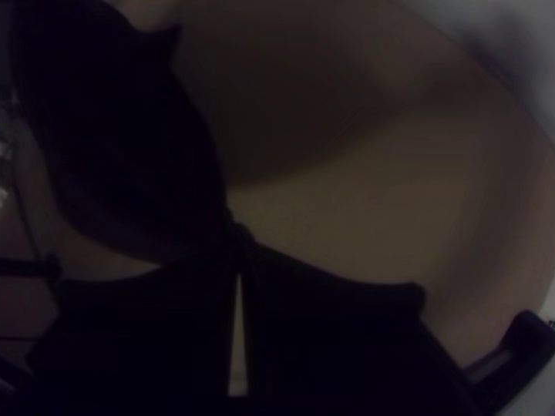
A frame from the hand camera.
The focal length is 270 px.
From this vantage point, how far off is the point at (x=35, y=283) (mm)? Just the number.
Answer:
307
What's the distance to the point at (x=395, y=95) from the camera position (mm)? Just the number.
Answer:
307
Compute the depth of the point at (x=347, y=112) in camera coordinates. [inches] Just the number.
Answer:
12.2
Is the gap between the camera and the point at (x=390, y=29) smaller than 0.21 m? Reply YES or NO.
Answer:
NO
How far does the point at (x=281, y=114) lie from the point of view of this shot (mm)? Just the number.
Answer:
316
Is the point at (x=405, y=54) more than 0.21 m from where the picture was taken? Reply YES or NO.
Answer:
YES
